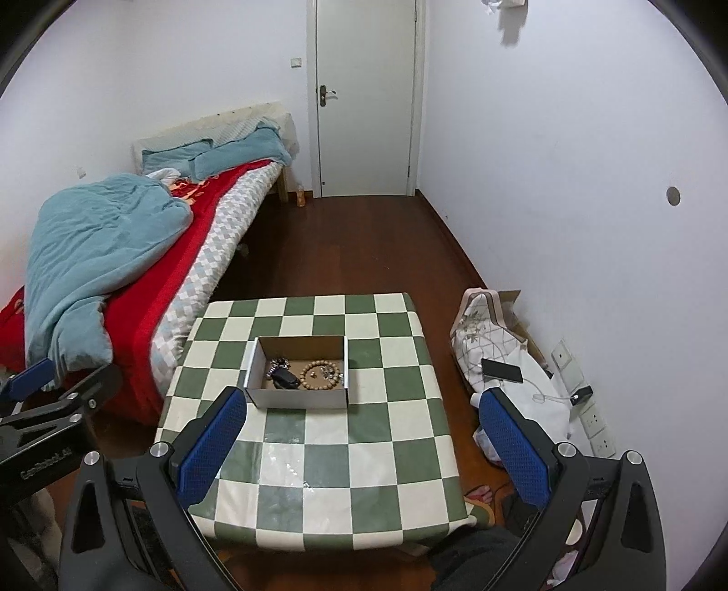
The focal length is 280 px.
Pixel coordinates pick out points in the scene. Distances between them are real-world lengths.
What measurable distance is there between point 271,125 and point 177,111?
946 millimetres

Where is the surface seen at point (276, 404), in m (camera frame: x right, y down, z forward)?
(-0.153, 0.171, 0.465)

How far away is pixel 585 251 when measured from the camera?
637mm

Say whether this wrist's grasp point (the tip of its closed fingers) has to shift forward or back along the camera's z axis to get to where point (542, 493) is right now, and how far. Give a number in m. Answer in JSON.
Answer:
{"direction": "back", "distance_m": 0.072}

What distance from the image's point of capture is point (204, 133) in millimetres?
1701

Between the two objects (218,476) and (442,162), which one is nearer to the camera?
(218,476)

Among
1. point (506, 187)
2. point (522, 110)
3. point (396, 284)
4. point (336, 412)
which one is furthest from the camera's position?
point (396, 284)

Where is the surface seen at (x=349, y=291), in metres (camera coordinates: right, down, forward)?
(-0.067, -0.085, 1.404)

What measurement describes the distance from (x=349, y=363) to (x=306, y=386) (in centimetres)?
10.0

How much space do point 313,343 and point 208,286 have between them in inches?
18.79

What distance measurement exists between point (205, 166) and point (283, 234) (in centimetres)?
80.0

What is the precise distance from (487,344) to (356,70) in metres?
2.130

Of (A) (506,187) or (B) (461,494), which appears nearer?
(B) (461,494)

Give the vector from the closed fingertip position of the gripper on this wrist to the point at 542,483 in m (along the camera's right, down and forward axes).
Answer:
(0.052, 0.016, -0.071)

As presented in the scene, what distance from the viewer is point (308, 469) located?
0.395 meters

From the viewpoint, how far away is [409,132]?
198.8 centimetres

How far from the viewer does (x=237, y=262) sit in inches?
62.80

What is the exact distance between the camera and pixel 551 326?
2.714ft

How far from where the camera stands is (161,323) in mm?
582

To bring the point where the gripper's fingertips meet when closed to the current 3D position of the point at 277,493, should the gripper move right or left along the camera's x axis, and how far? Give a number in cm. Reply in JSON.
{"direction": "left", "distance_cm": 13.5}

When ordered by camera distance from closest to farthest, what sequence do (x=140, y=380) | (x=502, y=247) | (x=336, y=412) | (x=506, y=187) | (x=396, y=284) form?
(x=336, y=412)
(x=140, y=380)
(x=506, y=187)
(x=502, y=247)
(x=396, y=284)

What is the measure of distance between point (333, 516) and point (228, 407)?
0.369 metres

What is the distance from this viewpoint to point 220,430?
0.086 meters

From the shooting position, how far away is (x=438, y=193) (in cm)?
188.5

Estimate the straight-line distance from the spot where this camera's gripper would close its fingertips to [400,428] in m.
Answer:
0.372

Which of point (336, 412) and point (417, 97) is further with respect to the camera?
point (417, 97)

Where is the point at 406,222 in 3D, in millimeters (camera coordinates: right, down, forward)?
(327, -645, 2005)
